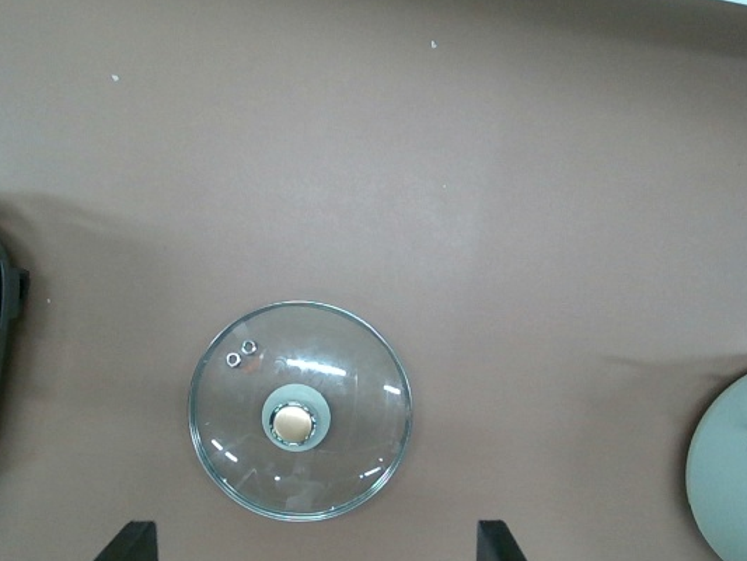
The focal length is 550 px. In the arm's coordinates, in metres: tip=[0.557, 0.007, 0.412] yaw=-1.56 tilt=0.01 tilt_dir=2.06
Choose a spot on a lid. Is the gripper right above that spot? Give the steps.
Lid: at (300, 397)
Where the gripper would land: (348, 348)
Error right in the image ~ -0.049 m
Error up in the image ~ -0.045 m
Image right, in the arm's axes = (cos(yaw), sin(yaw)) = (cos(-1.56), sin(-1.56)) = (0.011, -1.000)
Image up, in the arm's axes = (-sin(yaw), cos(yaw)) = (1.000, 0.011)
Move = error right * image right + error up * image up = -0.049 * (0.011, -1.000) + (-0.045) * (1.000, 0.011) = (-0.046, 0.049) m
New position = tip + move = (0.557, 0.007) + (-0.046, 0.049) = (0.511, 0.056) m
Distance to move = sqrt((-0.046)**2 + 0.049**2) = 0.067 m
Lined up (within 0.02 m)? 0.067 >= 0.02, so no
